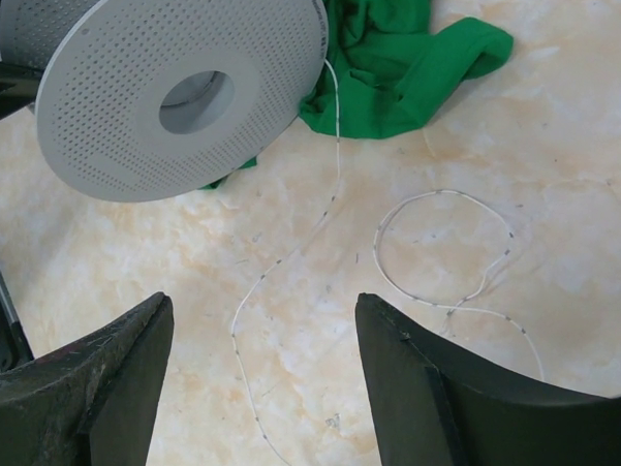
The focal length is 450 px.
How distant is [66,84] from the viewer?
216 millimetres

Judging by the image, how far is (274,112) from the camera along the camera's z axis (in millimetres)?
343

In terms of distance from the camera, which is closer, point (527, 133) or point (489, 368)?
point (489, 368)

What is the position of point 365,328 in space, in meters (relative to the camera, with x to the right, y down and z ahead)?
(0.016, 0.029, 0.138)

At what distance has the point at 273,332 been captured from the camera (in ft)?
1.157

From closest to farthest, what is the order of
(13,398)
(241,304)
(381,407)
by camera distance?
(13,398)
(381,407)
(241,304)

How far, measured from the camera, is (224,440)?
358 mm

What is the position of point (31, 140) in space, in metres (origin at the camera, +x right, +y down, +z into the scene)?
(-0.373, -0.124, 0.569)

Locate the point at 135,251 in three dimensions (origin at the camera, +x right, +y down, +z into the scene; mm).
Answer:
(-178, 19, 441)

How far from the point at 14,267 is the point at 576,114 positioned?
2.003 ft

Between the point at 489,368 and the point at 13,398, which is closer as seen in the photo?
the point at 13,398

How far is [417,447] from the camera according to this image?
0.090m

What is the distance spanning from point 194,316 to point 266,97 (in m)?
0.199

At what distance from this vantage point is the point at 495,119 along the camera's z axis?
11.80 inches

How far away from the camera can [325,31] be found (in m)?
0.299

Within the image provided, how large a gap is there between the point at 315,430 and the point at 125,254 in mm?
260

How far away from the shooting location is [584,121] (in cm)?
27.6

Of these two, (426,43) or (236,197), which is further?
(236,197)

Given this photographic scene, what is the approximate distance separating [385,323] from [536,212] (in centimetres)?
20.6

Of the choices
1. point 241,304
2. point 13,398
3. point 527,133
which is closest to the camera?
point 13,398

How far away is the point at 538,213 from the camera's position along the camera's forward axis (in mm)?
280

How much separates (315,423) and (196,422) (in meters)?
0.115

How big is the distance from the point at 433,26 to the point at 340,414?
0.285 m
